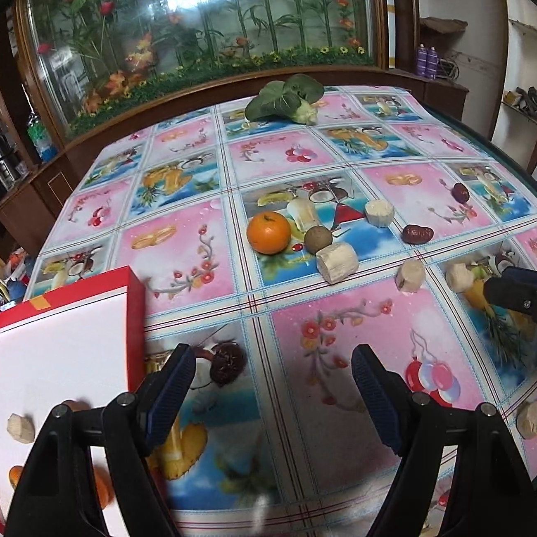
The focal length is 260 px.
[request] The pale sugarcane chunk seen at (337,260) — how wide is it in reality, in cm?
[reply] 2.9 centimeters
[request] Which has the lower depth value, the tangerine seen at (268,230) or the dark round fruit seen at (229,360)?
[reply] The dark round fruit
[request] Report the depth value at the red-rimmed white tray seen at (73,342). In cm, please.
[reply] 16.7 centimeters
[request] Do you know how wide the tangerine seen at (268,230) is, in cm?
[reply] 3.5 centimeters
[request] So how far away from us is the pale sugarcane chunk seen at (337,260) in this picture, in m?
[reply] 0.170 meters
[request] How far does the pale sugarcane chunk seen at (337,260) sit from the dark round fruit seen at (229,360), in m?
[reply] 0.098 meters
